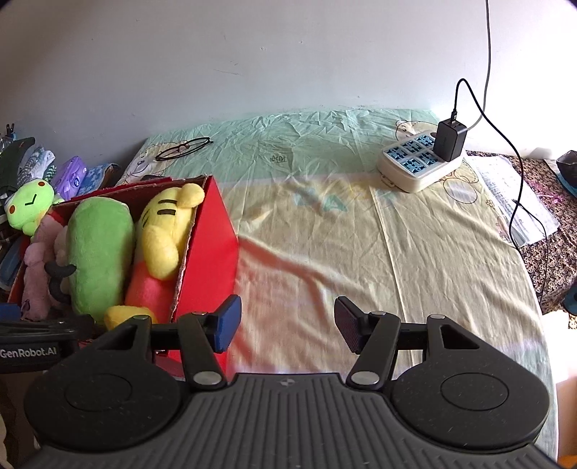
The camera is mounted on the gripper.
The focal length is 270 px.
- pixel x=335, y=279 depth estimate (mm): 319
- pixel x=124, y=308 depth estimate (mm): 169
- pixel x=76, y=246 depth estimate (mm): 176
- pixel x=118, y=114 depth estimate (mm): 569
